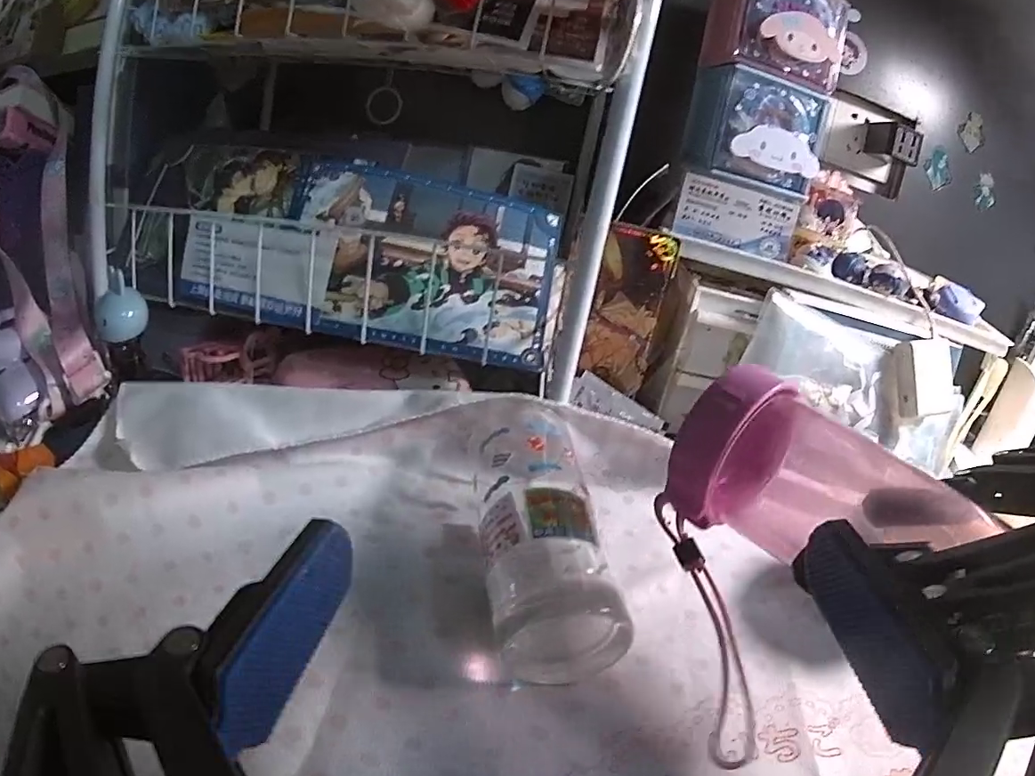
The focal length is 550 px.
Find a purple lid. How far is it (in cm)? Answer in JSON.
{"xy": [715, 474], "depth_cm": 21.3}
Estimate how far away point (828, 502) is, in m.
0.197
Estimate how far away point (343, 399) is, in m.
0.308
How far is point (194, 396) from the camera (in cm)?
27.4
